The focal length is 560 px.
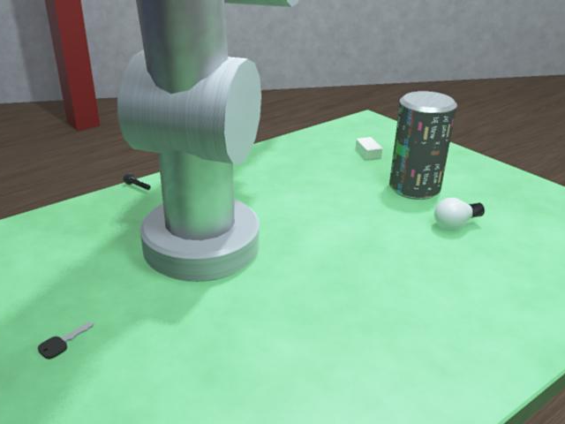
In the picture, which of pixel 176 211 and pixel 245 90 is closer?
pixel 245 90

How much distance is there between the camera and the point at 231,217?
59.0 centimetres

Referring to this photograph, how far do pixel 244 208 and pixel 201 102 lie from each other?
0.173m

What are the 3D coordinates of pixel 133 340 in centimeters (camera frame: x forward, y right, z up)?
(49.5, -13.2, -11.4)

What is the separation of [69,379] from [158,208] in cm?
22.4

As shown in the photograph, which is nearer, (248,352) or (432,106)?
(248,352)

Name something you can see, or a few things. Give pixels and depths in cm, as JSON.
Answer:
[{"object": "key", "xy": [60, 344], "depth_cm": 48.4}, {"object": "block", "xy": [368, 148], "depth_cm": 81.8}, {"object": "can", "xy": [421, 144], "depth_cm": 68.4}, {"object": "bulb", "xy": [456, 213], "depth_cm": 64.1}]

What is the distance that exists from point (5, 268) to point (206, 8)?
34.6 cm

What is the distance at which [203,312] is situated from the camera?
1.741 ft

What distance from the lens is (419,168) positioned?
2.296 feet

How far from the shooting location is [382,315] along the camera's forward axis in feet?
1.751

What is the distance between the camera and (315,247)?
0.628m

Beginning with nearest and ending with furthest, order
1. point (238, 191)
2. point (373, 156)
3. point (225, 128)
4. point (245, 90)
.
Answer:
point (225, 128)
point (245, 90)
point (238, 191)
point (373, 156)

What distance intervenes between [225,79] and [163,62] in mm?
54

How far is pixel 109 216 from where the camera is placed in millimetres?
675

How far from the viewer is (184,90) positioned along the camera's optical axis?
0.489 m

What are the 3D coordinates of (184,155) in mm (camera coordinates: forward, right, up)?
(525, -92, 53)

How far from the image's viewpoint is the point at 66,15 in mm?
2524
